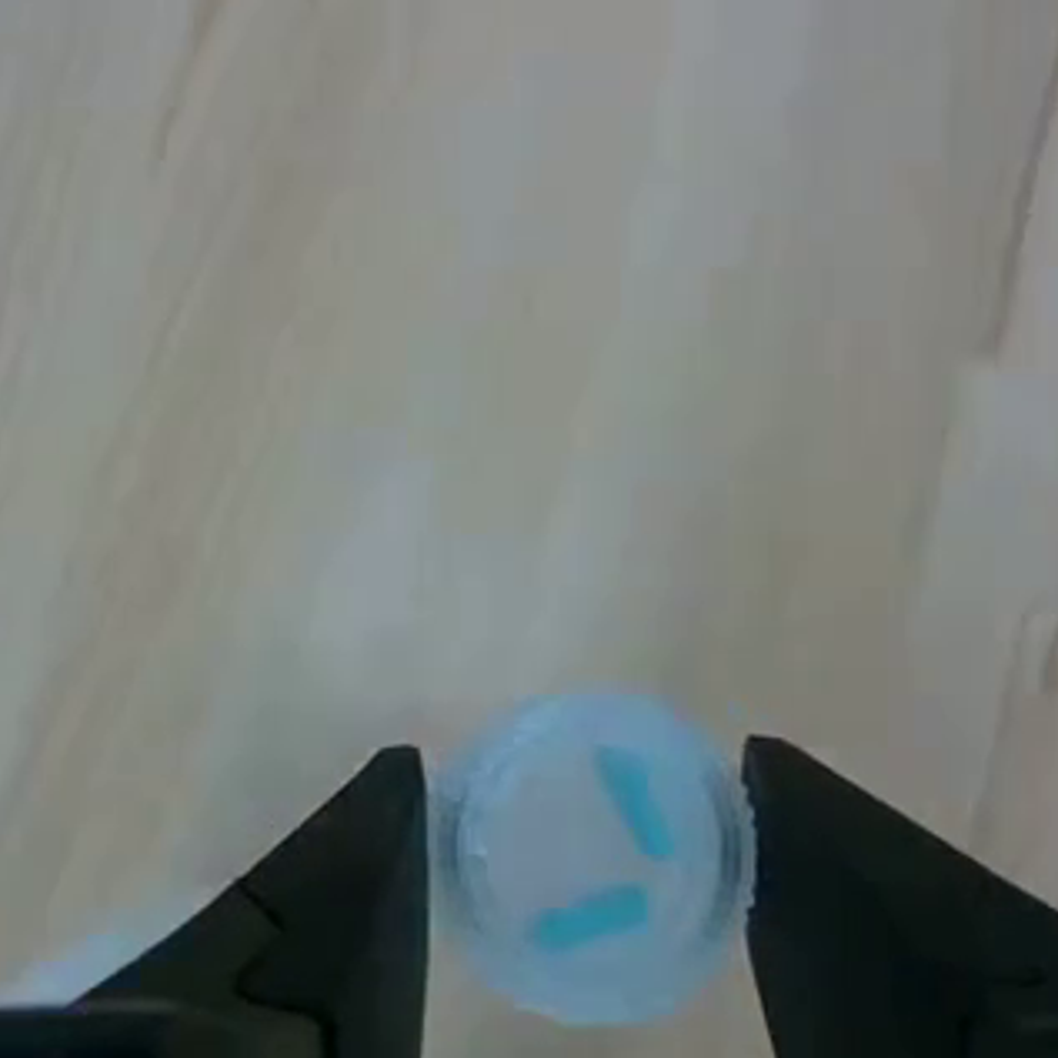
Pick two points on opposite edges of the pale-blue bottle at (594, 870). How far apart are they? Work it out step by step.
Actual size ~ 3.2 cm
Opposite edges: (594, 692), (594, 1022)
Apparent size = 1022 - 692 = 330 px
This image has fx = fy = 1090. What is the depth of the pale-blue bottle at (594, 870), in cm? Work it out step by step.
Depth = focal length * actual size / apparent size = 1090 * 3.2 / 330 = 10.6 cm
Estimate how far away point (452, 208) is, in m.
0.192
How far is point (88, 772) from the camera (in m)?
0.193
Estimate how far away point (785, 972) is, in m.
0.087
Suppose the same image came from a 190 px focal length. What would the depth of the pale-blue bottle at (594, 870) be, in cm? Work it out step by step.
Depth = focal length * actual size / apparent size = 190 * 3.2 / 330 = 1.8 cm
